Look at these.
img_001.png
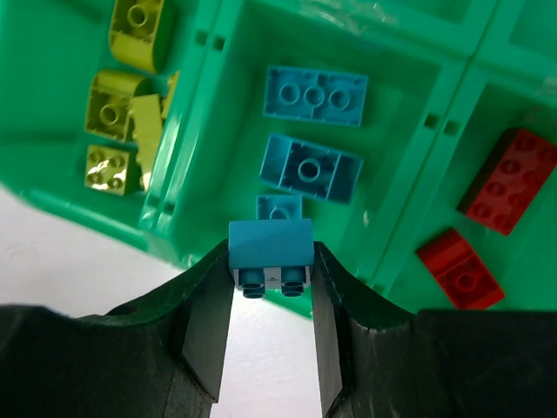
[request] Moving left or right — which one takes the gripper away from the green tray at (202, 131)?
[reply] right
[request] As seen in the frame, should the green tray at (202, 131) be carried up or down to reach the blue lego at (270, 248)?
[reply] down
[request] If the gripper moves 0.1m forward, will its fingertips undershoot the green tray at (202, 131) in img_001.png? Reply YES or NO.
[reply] NO
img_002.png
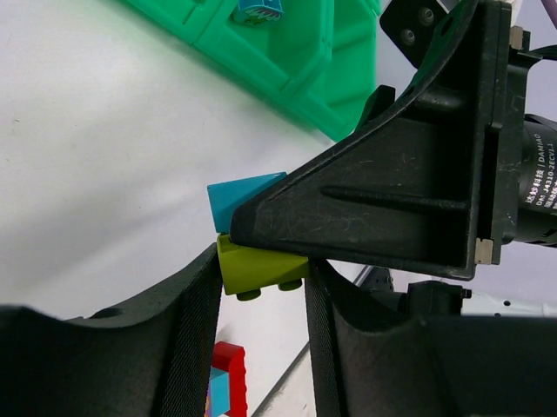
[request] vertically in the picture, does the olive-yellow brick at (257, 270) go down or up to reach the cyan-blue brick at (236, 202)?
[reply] up
